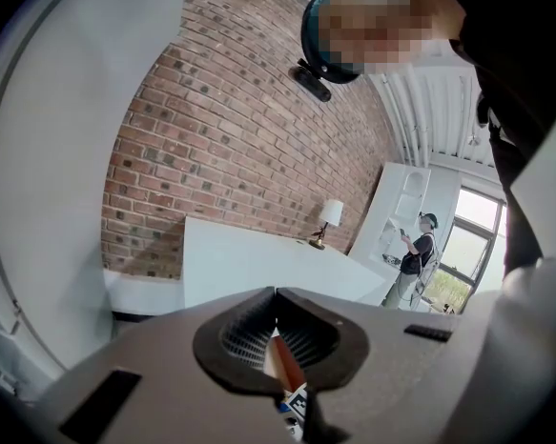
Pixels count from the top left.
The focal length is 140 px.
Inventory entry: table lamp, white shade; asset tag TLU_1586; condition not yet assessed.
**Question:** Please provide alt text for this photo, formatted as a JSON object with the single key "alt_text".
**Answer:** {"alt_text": "Wide-angle view past a dark gripper in a room with a brick wall, white furniture and a person in a cap standing near a window."}

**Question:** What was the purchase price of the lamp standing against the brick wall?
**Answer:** The photo does not show what the lamp cost, so its price cannot be determined.

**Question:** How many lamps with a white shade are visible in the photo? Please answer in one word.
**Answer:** One

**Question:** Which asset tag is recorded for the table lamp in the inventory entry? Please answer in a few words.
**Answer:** Asset tag TLU_1586

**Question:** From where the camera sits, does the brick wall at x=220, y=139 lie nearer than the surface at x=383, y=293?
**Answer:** yes

